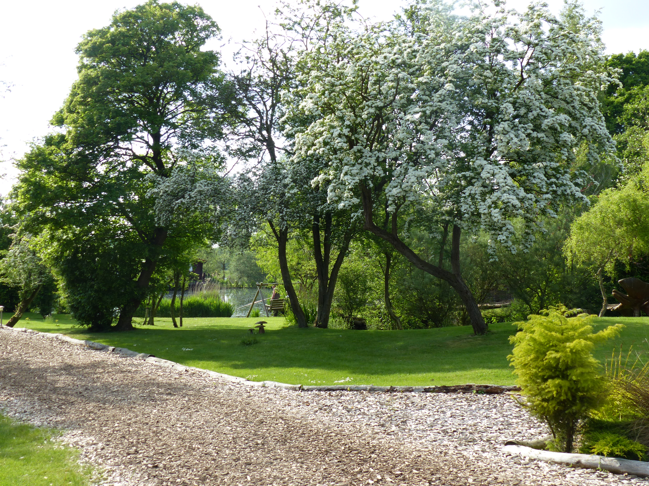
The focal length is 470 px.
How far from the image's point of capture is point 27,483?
4.33 m

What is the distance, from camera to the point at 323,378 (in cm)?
911

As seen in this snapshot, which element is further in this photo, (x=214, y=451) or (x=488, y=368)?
(x=488, y=368)

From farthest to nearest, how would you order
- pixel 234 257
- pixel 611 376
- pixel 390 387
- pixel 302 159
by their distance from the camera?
pixel 234 257 → pixel 302 159 → pixel 390 387 → pixel 611 376

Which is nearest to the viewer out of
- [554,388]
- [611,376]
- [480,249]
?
[554,388]

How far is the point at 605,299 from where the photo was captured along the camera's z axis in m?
15.3

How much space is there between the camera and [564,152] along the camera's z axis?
11.8 meters

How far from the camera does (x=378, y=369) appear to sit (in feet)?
33.6

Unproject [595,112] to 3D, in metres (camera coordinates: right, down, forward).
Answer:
(6.93, -3.34, 11.95)

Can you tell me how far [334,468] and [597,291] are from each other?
1714cm

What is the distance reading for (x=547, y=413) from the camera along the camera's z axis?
4781 millimetres

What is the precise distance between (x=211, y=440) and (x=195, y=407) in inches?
65.8

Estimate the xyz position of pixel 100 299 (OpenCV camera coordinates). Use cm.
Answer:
(-821, 206, 1716)

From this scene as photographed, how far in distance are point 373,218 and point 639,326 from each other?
8972 mm

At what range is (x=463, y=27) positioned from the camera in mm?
11750

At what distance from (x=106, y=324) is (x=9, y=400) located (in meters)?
10.9

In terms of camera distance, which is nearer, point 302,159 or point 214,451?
point 214,451

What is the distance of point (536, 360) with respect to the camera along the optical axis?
4812 mm

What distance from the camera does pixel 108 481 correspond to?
4.39m

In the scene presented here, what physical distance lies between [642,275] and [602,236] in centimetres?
692

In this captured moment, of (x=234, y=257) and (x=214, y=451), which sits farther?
(x=234, y=257)

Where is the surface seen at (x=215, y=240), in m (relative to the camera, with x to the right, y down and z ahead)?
(-4.04, -0.11, 17.36)

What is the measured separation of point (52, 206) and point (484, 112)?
1458 cm
